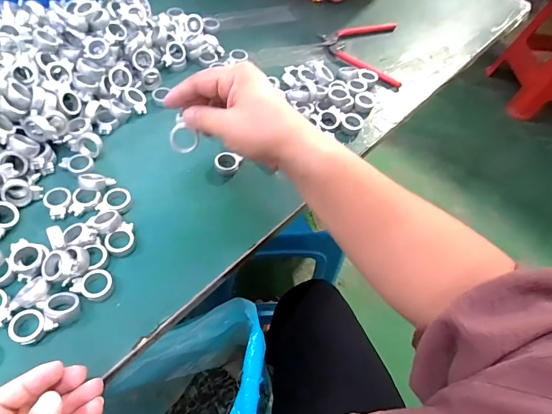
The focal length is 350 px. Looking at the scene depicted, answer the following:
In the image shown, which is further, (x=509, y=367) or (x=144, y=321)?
(x=144, y=321)

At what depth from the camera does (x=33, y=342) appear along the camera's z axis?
0.818 ft

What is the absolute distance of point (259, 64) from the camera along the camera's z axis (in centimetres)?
49.9

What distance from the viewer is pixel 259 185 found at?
0.388 metres

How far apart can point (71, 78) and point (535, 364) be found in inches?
18.39

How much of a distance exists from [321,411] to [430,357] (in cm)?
27.0

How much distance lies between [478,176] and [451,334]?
4.961 feet

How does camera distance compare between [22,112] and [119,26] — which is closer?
[22,112]

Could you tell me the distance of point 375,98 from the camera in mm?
485

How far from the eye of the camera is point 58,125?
0.365 m

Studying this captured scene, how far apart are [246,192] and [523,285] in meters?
0.249

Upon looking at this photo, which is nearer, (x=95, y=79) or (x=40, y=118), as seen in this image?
(x=40, y=118)

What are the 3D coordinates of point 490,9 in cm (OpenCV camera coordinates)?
(34.0, -31.4, 63.6)

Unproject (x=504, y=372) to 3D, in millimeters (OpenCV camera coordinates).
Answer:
(129, 96, 210)

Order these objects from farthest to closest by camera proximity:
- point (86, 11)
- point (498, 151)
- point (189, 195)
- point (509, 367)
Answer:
point (498, 151)
point (86, 11)
point (189, 195)
point (509, 367)

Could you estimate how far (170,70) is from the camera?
469 mm

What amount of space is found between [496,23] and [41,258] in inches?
28.25

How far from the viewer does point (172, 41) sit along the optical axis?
1.516 feet

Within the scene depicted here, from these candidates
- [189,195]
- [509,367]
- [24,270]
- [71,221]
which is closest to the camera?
[509,367]

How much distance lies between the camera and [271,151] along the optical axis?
0.911 feet

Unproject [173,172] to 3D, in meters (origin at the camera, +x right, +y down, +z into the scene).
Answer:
(-0.109, -0.035, 0.367)

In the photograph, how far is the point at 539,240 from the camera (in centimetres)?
156.9

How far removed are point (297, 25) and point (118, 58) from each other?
0.275 m
